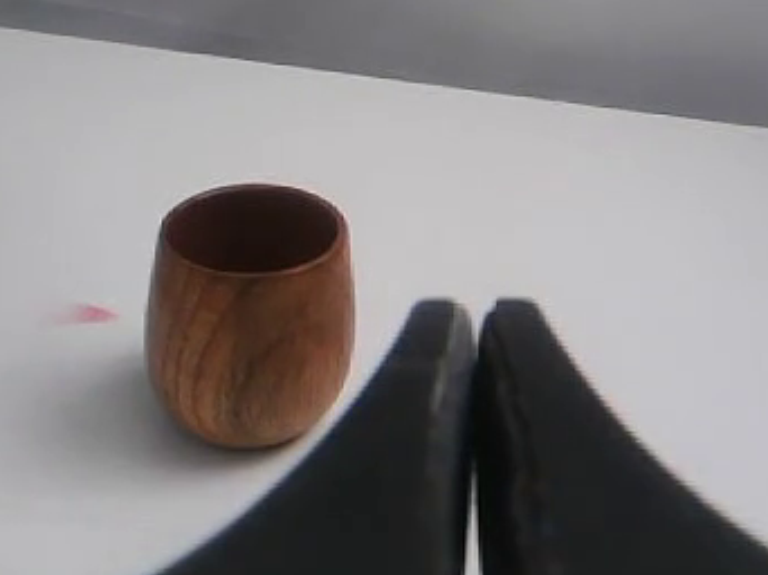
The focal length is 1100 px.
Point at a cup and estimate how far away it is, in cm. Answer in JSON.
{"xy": [245, 315], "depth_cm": 36.2}
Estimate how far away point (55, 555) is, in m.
0.356
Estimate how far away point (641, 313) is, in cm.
50.6
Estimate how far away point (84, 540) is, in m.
0.363
